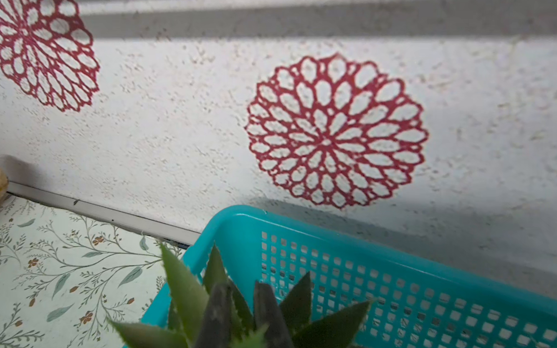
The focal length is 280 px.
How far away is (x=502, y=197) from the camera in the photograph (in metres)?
0.28

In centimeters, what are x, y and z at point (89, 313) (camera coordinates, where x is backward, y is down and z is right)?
(-34.0, 16.1, -23.6)

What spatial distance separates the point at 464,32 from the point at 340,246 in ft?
0.60

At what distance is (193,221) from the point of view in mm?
441

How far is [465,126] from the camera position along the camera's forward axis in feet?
0.80

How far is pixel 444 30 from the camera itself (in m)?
0.20

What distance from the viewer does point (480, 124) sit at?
9.46 inches

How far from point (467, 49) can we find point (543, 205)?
0.503ft

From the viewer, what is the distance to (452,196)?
29.2 cm

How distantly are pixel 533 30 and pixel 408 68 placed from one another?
0.07 metres

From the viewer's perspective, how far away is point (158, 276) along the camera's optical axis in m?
0.37

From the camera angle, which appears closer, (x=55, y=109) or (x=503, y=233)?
(x=503, y=233)

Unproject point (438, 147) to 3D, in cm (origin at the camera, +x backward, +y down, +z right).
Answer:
(-26.2, -2.4, 13.6)

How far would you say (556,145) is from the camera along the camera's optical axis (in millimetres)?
237

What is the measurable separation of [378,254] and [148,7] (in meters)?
0.30

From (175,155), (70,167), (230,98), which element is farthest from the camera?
(70,167)

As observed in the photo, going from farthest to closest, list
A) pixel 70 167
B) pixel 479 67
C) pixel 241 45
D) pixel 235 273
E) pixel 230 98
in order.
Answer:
pixel 70 167
pixel 235 273
pixel 230 98
pixel 241 45
pixel 479 67

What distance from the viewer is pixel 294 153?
30.9 cm

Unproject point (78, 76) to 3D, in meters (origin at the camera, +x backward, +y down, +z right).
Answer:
(-0.315, -0.114, -0.254)

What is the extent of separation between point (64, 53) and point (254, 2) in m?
0.25

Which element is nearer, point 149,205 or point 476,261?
point 476,261

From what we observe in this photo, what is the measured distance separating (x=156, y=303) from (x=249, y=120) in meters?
0.18

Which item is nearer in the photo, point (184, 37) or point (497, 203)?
point (184, 37)
